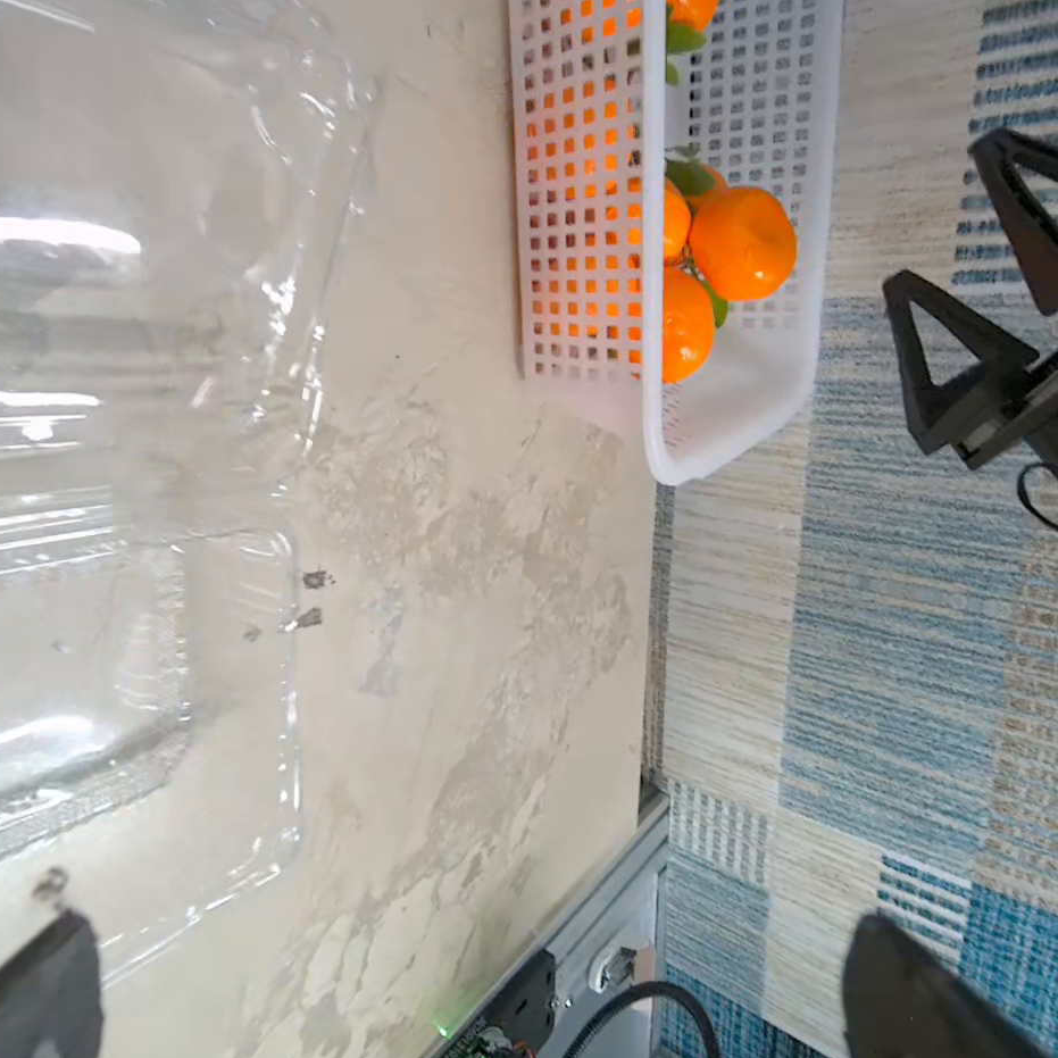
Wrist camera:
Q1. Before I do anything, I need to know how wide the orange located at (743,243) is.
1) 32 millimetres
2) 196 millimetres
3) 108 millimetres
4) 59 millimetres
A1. 4

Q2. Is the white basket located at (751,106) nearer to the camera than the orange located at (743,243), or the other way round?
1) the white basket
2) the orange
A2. 2

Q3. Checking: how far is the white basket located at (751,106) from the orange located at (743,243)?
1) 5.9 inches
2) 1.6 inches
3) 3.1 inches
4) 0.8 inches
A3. 1

